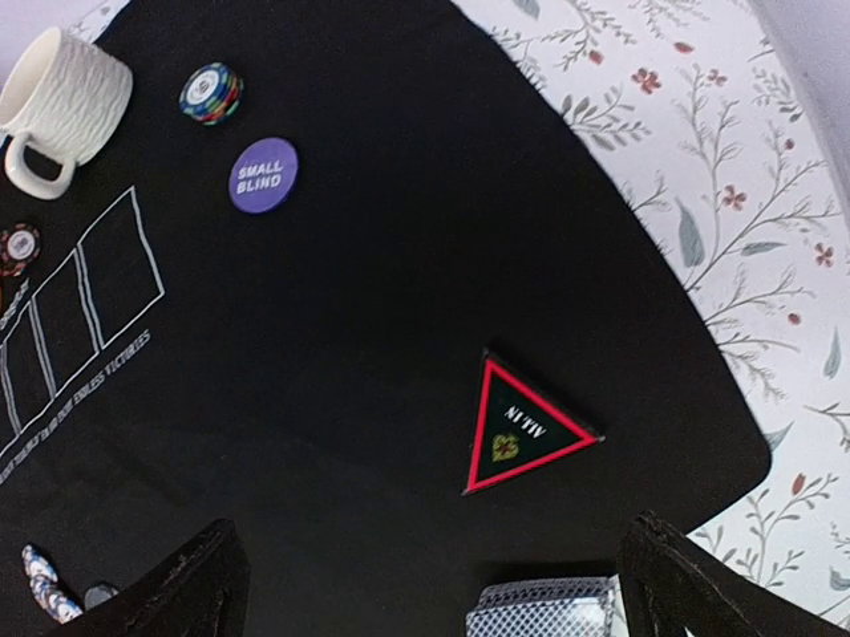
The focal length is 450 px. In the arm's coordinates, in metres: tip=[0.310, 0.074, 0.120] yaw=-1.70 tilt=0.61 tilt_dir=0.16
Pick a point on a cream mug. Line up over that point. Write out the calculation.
Cream mug: at (67, 92)
Where the gripper would land: (477, 465)
Gap right in the image ~ -0.273 m
Gap up in the image ~ 0.237 m
Image right, in the arm's axes = (cos(yaw), sin(yaw)) = (cos(-1.70), sin(-1.70)) = (-0.129, -0.992)
Image up, in the arm's axes = (-sin(yaw), cos(yaw)) = (0.992, -0.129)
Move = gap right * image right + gap up * image up = -0.273 * (-0.129, -0.992) + 0.237 * (0.992, -0.129) = (0.270, 0.240) m
Target = tip + move = (0.310, 0.074) + (0.270, 0.240) = (0.580, 0.314) m
Distance to move = sqrt(0.270**2 + 0.240**2) = 0.361 m
Lined up to begin with (within 0.02 m)? 0.361 >= 0.02, so no
